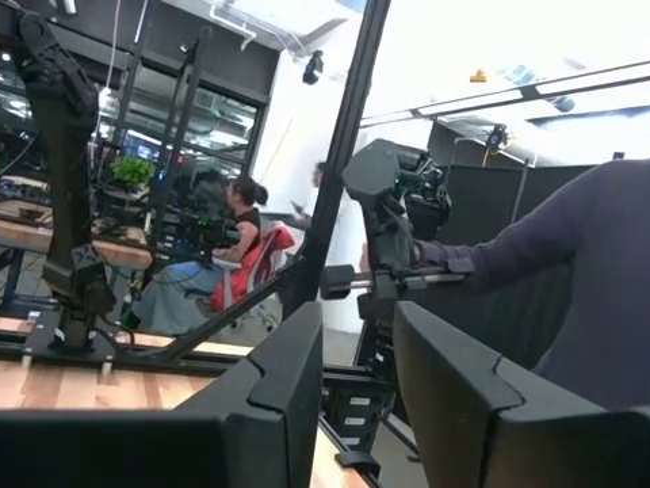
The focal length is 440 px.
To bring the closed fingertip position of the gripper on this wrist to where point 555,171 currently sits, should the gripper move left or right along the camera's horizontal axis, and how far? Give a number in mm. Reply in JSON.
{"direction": "right", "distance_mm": 1012}

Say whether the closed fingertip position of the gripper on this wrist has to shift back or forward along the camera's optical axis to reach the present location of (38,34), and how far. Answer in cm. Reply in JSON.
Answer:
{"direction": "forward", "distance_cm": 40.2}

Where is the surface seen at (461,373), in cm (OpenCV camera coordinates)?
(2.1, 2.0, 6.9)

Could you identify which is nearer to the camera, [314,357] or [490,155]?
[314,357]

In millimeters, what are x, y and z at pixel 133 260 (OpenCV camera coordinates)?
(-797, 70, 1814)

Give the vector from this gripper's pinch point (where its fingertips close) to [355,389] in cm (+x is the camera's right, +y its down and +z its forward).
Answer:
(5.0, 26.3, 74.2)

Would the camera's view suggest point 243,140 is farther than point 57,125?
Yes

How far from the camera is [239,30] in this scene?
11.778 ft

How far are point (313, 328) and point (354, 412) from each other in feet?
2.73

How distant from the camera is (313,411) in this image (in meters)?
0.08

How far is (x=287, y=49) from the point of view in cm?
368.0

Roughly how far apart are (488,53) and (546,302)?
1.79 metres

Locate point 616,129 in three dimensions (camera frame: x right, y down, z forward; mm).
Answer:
(2026, -795, 3049)

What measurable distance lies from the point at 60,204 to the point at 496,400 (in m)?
0.64

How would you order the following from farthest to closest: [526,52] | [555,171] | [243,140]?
[243,140] → [526,52] → [555,171]

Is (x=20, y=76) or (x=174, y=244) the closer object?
(x=20, y=76)

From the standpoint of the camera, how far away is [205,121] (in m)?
3.57

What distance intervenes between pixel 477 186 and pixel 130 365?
2029 millimetres

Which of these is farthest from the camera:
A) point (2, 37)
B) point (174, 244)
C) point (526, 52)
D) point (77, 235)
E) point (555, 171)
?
point (526, 52)

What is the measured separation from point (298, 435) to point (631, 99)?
3.49m

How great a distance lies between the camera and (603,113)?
10.269 ft

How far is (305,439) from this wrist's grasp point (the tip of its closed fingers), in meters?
0.04

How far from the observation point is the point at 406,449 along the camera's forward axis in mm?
2359

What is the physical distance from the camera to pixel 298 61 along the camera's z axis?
12.167 feet

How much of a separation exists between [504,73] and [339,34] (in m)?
1.54

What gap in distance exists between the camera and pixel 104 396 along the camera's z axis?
1.921ft

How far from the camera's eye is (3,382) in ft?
1.82
